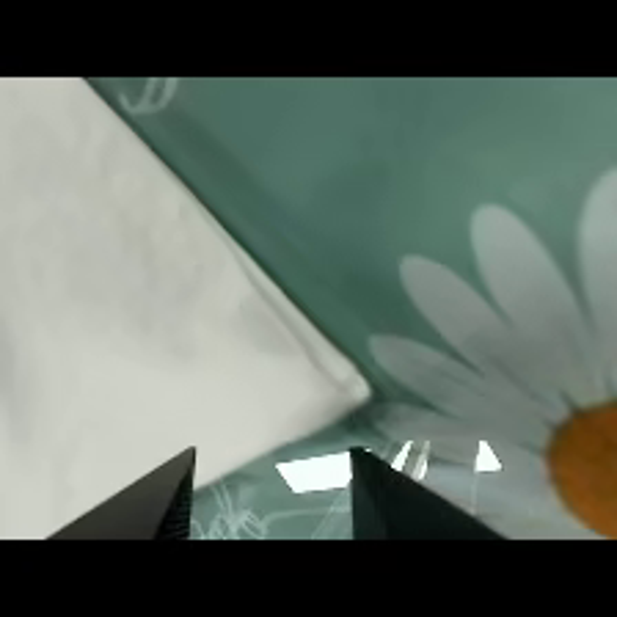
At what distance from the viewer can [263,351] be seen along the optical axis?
7.16 inches

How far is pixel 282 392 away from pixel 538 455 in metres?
0.072

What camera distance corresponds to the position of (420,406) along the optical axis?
0.161 metres

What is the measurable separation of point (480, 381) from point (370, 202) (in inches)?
1.92

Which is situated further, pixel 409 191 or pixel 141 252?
pixel 141 252

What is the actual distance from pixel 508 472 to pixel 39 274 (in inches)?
6.54

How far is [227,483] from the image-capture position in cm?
23.2

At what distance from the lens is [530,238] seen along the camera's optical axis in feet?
0.396

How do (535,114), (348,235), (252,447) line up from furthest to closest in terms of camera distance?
(252,447) > (348,235) > (535,114)

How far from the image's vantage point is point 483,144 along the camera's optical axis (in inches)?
4.59

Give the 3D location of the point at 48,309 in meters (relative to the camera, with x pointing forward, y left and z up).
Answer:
(0.235, 0.082, 0.012)

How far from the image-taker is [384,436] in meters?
0.174

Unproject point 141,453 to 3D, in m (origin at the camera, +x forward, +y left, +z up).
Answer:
(0.254, 0.051, -0.044)

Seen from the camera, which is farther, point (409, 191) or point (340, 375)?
point (340, 375)

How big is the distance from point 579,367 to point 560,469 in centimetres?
3.1

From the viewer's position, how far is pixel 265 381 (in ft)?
0.620

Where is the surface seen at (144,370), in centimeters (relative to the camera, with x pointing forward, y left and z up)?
(22.1, 4.3, -1.0)

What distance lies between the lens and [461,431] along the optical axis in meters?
0.158

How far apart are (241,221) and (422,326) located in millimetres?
52

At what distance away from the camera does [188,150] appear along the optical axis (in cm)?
15.6

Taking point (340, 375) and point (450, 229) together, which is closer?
point (450, 229)

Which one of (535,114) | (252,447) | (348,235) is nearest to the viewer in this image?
(535,114)

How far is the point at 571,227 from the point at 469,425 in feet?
0.189
